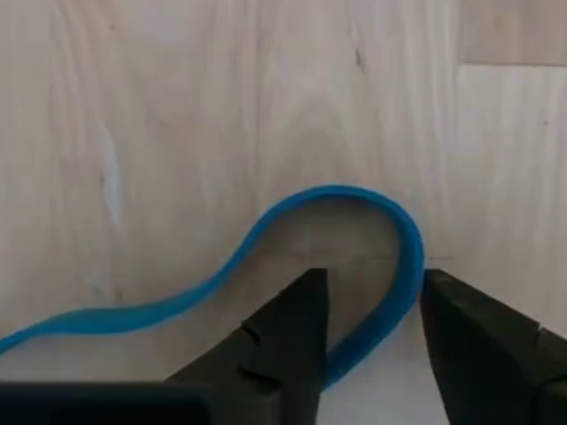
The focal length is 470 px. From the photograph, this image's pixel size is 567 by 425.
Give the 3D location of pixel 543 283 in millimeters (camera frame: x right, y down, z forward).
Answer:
(61, 17, 104)

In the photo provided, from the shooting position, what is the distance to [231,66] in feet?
0.336

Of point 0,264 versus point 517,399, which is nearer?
point 517,399

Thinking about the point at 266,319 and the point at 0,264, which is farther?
the point at 0,264

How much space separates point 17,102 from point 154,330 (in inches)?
2.26

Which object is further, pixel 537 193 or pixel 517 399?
pixel 537 193

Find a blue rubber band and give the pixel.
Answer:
(406, 270)

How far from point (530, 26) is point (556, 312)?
0.067m

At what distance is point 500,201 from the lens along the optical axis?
0.338ft

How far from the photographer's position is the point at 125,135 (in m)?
0.104

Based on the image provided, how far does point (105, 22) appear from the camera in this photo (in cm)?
10.3

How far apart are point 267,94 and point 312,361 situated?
5.7 cm

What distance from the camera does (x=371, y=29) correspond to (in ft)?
0.332

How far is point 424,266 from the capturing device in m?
0.104

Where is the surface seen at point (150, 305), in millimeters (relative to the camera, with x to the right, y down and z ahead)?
(-29, 21, 106)

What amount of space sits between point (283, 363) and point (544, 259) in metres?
0.074

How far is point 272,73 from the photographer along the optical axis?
102mm

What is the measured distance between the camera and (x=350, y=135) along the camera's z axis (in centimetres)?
10.3
